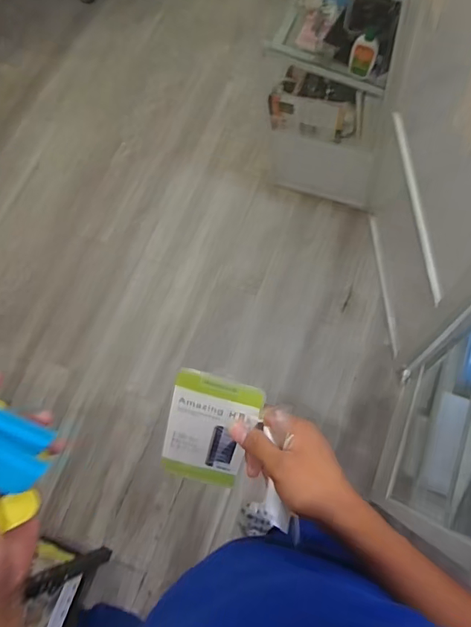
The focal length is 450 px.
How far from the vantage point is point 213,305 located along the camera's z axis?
1.57 meters

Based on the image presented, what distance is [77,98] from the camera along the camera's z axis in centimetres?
198.9

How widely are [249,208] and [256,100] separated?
47.6cm

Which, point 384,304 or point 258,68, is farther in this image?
point 258,68

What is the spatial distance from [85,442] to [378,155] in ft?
4.13

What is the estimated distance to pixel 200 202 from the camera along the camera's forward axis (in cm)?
169.6

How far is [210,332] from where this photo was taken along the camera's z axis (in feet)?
5.08

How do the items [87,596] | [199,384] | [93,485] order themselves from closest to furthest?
[199,384]
[87,596]
[93,485]

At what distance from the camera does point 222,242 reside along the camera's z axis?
1.63 m

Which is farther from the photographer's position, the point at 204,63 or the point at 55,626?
the point at 204,63

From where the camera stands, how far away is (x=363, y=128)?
125.2 centimetres

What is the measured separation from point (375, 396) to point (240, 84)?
4.336 feet

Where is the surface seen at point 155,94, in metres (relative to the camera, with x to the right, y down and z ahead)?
(-0.329, -0.910, 1.888)

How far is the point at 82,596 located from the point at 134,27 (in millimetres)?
2160

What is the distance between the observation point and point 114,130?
1902 millimetres

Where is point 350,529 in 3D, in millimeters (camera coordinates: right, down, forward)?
(102, 189, 396)

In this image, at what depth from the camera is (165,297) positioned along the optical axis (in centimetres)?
160.0

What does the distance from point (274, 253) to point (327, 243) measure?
195 mm

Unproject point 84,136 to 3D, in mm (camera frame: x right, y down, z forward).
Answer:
(-619, -735, 1915)

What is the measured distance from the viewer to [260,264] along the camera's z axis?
5.238ft

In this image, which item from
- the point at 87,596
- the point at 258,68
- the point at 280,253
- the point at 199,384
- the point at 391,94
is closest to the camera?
the point at 199,384

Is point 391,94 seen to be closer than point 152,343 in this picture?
Yes

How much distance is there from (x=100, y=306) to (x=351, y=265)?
895 mm
